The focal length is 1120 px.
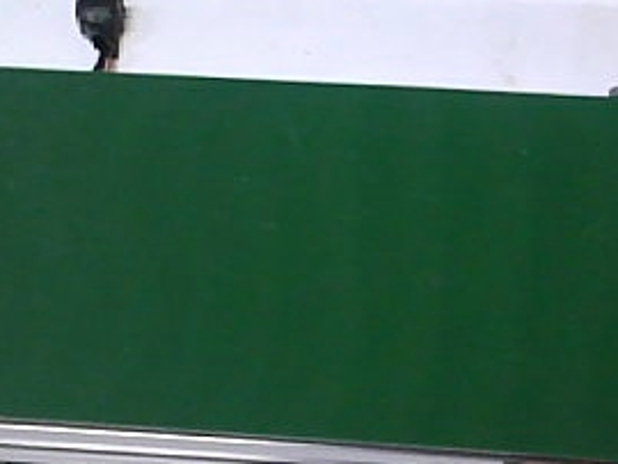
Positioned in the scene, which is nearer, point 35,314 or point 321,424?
point 321,424

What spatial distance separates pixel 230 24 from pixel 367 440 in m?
0.29

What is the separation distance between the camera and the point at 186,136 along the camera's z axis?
393 mm

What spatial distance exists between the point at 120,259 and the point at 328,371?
0.261 feet

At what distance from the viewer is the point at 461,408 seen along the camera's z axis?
31.3cm

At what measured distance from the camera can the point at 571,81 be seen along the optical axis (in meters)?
0.50

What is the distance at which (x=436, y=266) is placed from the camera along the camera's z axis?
0.35m

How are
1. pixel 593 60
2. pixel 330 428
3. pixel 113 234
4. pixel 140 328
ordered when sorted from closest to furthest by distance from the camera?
pixel 330 428, pixel 140 328, pixel 113 234, pixel 593 60

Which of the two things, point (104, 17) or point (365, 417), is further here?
point (104, 17)

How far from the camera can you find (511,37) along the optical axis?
52.4cm

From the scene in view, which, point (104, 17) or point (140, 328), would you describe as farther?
point (104, 17)

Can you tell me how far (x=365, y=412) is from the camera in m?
0.31

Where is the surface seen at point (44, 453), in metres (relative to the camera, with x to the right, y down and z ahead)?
(-0.075, 0.063, 0.324)

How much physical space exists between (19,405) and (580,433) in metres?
0.16

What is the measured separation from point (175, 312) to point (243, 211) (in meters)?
0.04

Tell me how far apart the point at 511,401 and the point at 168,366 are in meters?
0.10

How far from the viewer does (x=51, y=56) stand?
53.7 centimetres

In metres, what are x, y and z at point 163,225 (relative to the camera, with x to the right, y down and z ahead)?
(-0.047, -0.002, 0.366)

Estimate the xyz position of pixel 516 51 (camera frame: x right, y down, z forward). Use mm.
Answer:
(95, -83, 518)

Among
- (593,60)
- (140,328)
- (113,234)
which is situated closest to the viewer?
(140,328)

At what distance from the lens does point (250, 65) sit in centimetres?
52.2

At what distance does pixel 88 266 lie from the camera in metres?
0.36
